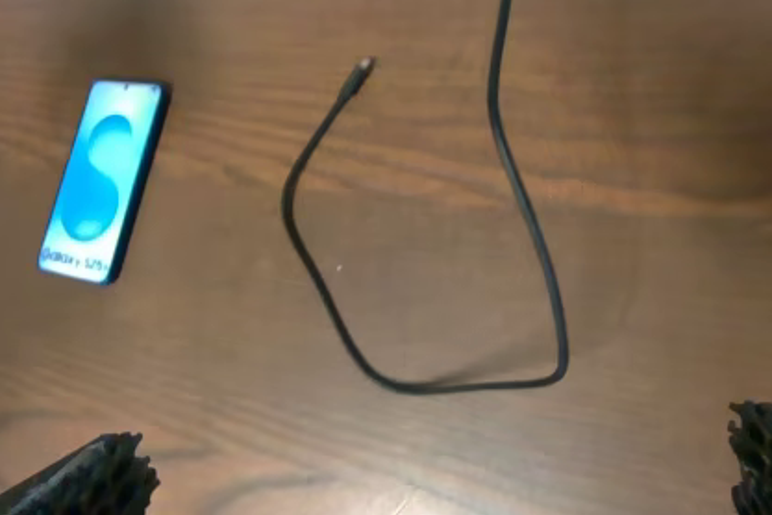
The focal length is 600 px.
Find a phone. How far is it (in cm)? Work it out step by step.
Location: (99, 199)
Opposite edges: (75, 276), (132, 82)
Size in pixels = √((132 - 75)² + (276 - 82)²) = 202 px
Real size ≈ 15.2 cm
Distance = focal length × real size / size in pixels = 600 × 15.2 / 202 = 45.1 cm
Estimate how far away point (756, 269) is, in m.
0.321
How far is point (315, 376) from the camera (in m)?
0.380
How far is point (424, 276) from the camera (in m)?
0.373
